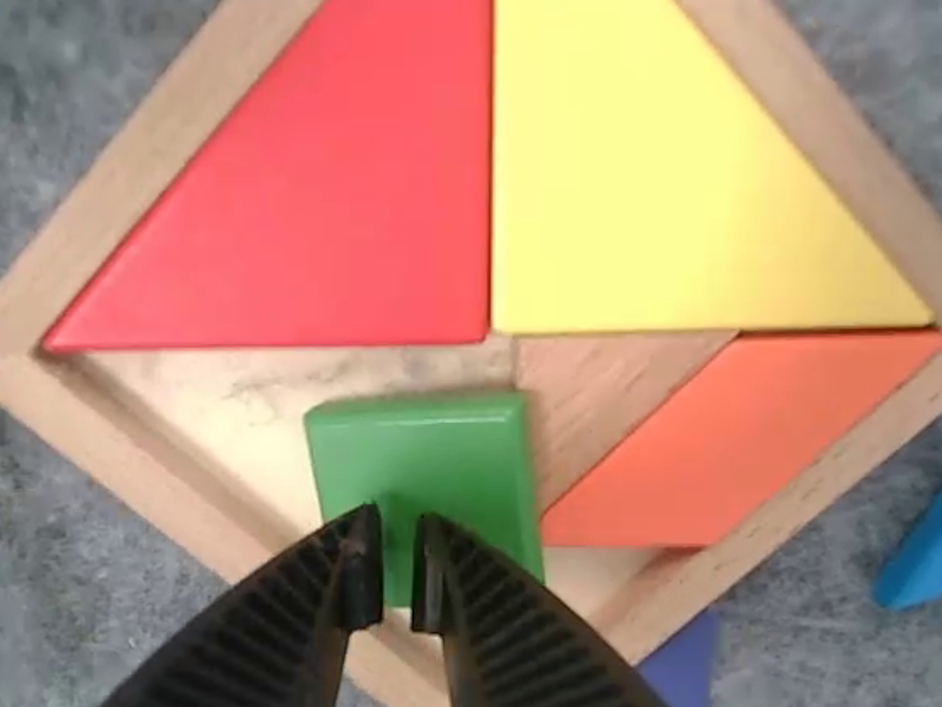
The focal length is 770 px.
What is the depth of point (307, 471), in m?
0.135
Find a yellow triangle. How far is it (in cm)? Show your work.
Location: (670, 188)
Edge pixels: (712, 46), (712, 327)
Apparent size = 327 − 46 = 281 px
Actual size ≈ 4.0 cm
Depth = focal length × actual size ÷ apparent size = 770 × 4.0 ÷ 281 = 11.0 cm
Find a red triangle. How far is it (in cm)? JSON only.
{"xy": [329, 188], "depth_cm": 11.4}
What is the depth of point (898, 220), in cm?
11.7
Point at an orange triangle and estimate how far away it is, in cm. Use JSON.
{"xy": [738, 418], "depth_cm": 12.6}
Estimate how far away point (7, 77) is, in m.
0.118
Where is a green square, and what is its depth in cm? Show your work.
Location: (423, 460)
Edge pixels: (320, 510), (535, 482)
Apparent size = √((535 − 320)² + (510 − 482)²) = 217 px
Actual size ≈ 3.6 cm
Depth = focal length × actual size ÷ apparent size = 770 × 3.6 ÷ 217 = 12.8 cm
